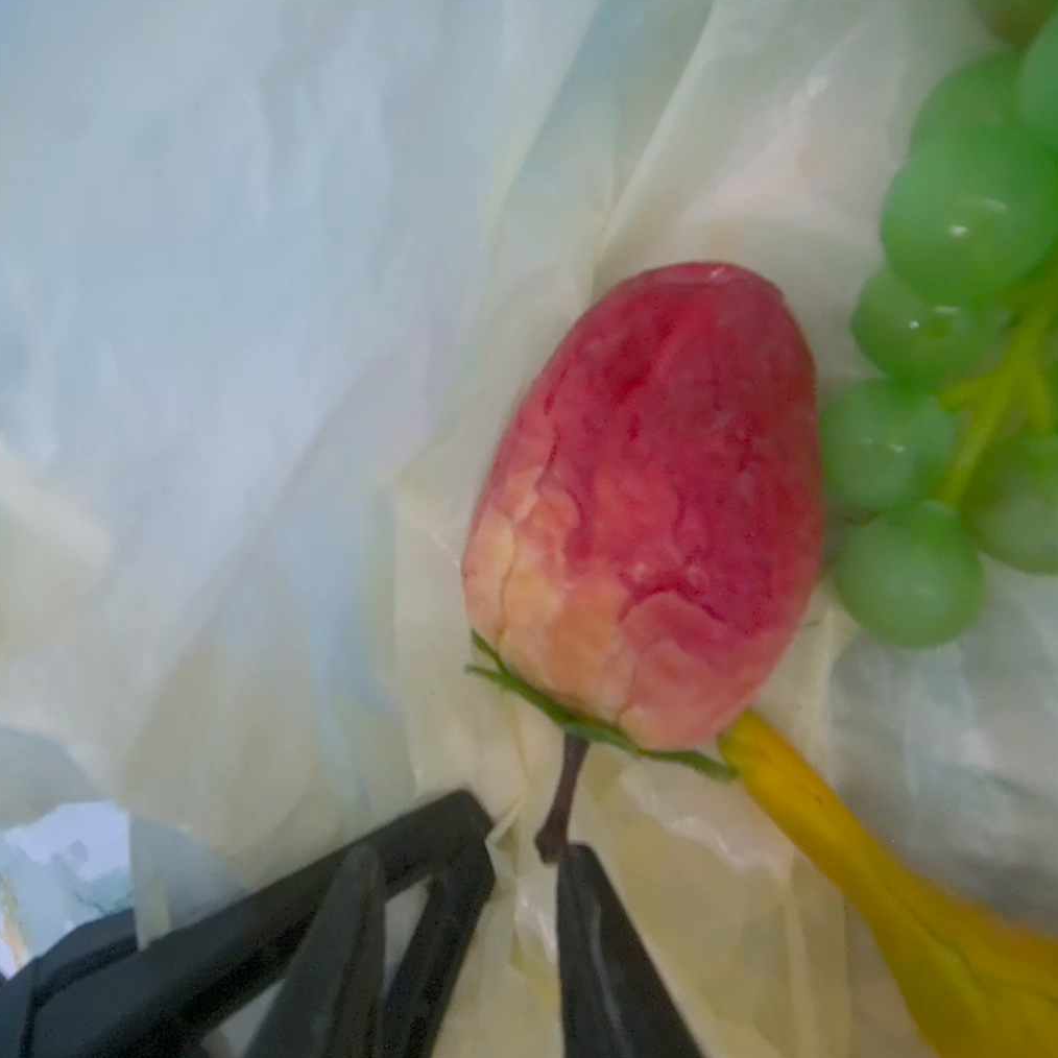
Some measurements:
Q: Down or up in the picture: which way must the banana go to end up at the red egg-shaped fruit @ (656,506)?
A: up
Q: The red egg-shaped fruit @ (656,506) narrower than 3 inches? True or false?
A: true
Q: Getting the red egg-shaped fruit @ (656,506) to the banana means moving it which way on screen, right or left?
A: right
